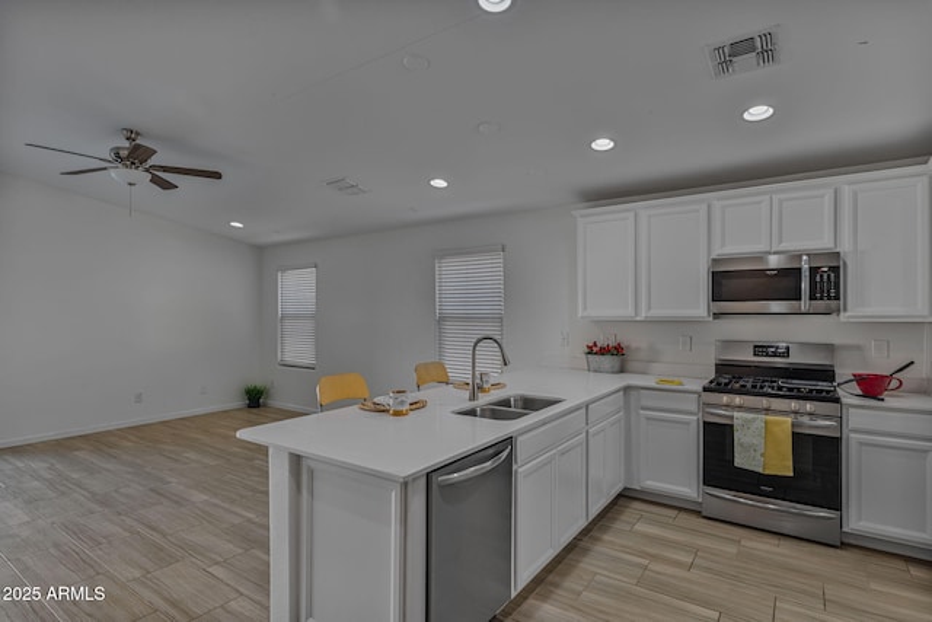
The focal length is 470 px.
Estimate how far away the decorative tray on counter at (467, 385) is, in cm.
338.5
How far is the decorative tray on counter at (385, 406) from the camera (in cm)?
269.9
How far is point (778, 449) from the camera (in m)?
3.066
